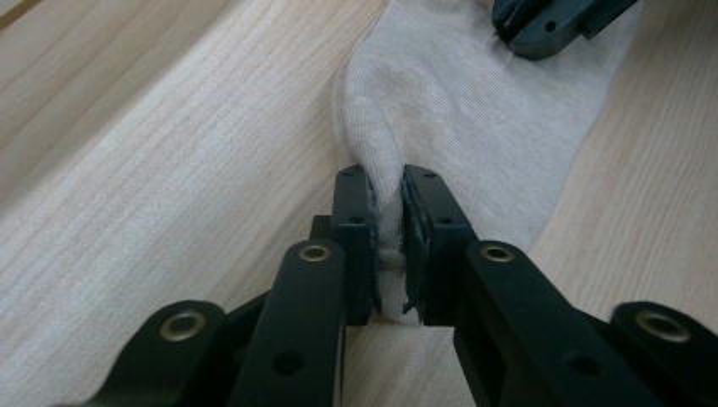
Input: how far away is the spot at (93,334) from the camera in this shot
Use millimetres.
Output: roughly 91 mm
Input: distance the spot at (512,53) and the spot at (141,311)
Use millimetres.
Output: roughly 138 mm
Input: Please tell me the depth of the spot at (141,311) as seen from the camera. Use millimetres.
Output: roughly 94 mm
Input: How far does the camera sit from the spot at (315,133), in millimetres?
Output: roughly 116 mm
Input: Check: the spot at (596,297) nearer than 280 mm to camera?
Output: yes
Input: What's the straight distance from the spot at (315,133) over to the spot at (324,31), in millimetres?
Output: roughly 39 mm
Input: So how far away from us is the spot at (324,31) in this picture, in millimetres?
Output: roughly 127 mm
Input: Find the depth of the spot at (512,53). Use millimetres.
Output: roughly 125 mm
